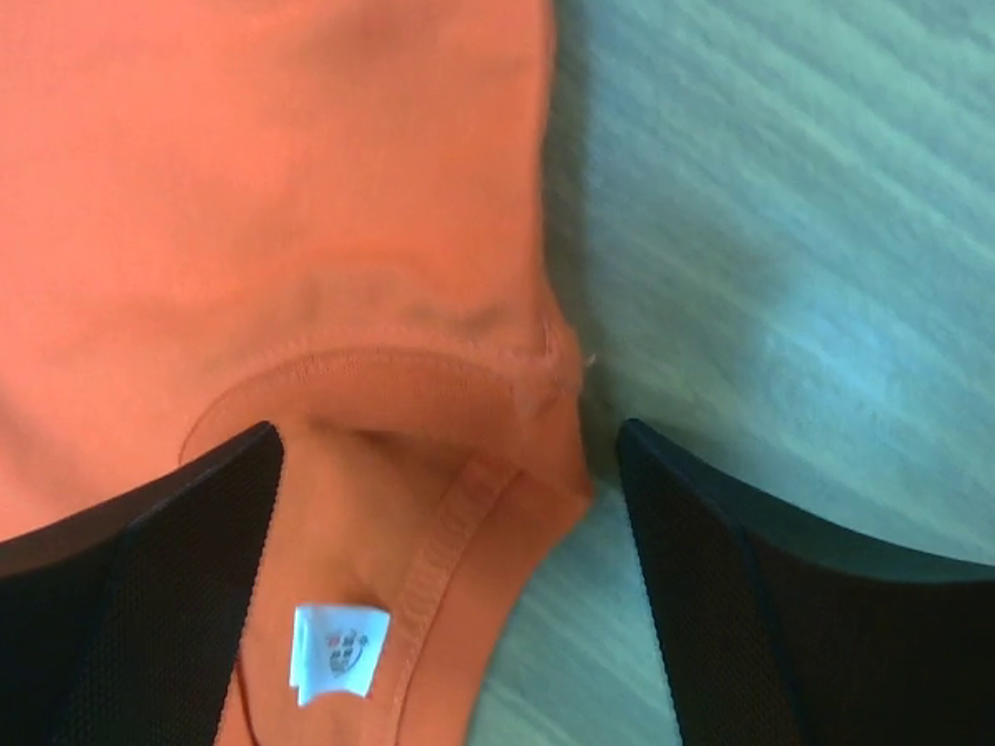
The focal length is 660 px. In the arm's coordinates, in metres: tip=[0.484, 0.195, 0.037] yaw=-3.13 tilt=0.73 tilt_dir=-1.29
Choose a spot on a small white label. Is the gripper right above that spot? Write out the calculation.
Small white label: pixel (341, 652)
Going straight down, the gripper lands at: (454, 429)
Gap right in the image ≈ -0.033 m
Gap up in the image ≈ -0.065 m
Image right, in the arm's axes = (cos(yaw), sin(yaw)) = (cos(-3.13), sin(-3.13)) = (-1.000, -0.012)
Image up, in the arm's axes = (-sin(yaw), cos(yaw)) = (0.012, -1.000)
Move = gap right * image right + gap up * image up = -0.033 * (-1.000, -0.012) + (-0.065) * (0.012, -1.000) = (0.032, 0.065) m
New position = tip + move = (0.484, 0.195) + (0.032, 0.065) = (0.516, 0.260) m
Length of the move = sqrt(0.032^2 + 0.065^2) = 0.072 m
Lined up (within 0.02 m)? 0.072 >= 0.02, so no
